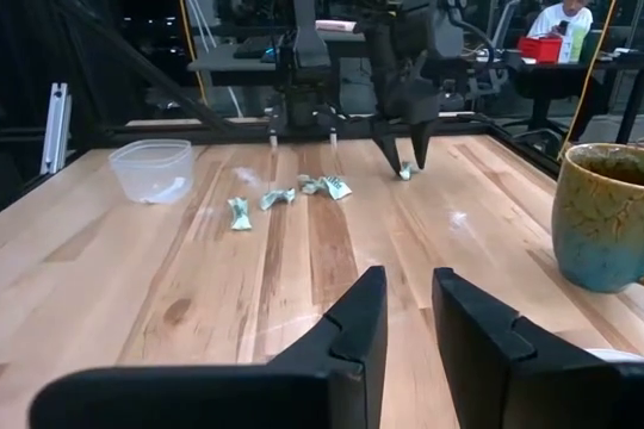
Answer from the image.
Question: Depth estimate for the cup located at <629, 188>, please.
Answer: 27.9 cm from the camera.

Question: Which direction and how far sideways to align the fingertips with the cup located at <629, 188>?
Answer: Something like 17.2 cm to the right.

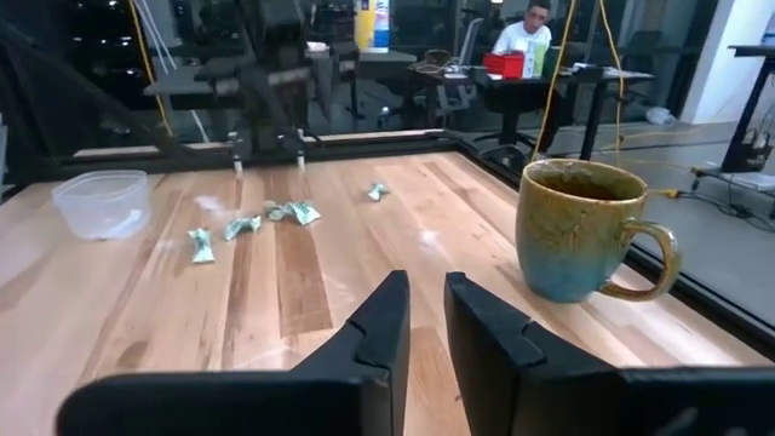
Question: Depth estimate for the cup located at <601, 206>, please.
Answer: 29.4 cm from the camera.

Question: Which direction and how far sideways to align the fingertips with the cup located at <601, 206>?
Answer: Something like 14.5 cm to the right.

